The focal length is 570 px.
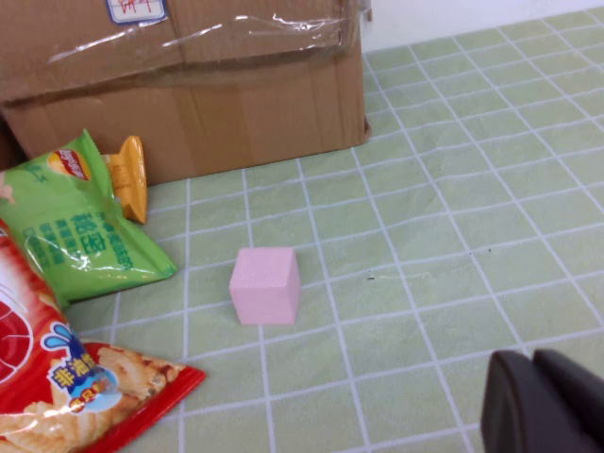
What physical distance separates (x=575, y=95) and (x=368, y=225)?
266mm

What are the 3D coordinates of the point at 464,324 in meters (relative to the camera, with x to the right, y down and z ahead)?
(0.102, 0.052, 0.355)

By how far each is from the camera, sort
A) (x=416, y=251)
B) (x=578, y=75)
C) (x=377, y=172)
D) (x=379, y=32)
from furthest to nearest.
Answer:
(x=379, y=32), (x=578, y=75), (x=377, y=172), (x=416, y=251)

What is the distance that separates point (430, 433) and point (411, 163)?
0.252 meters

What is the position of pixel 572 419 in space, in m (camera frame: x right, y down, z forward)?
(0.042, 0.028, 0.089)

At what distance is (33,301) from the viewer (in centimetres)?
30.6

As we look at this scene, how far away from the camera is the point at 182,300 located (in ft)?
1.307

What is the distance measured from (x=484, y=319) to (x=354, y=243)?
0.360 feet

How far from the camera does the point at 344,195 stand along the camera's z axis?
0.466 m

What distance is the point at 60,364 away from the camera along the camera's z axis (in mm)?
292

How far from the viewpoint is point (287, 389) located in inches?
13.12

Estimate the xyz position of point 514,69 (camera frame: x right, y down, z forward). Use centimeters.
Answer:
(22.2, -17.6, 59.5)

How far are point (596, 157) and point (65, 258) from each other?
412 mm

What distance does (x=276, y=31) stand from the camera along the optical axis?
0.418m

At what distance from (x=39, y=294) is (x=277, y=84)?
24.4 centimetres

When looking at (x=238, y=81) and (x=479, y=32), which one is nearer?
(x=238, y=81)

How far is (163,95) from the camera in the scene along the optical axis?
447mm

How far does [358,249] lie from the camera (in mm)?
415

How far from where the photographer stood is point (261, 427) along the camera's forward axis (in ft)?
1.040

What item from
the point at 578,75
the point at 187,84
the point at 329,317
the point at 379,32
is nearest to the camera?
the point at 329,317

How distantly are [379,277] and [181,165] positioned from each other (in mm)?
210

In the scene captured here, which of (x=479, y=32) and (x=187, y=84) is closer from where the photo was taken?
(x=187, y=84)
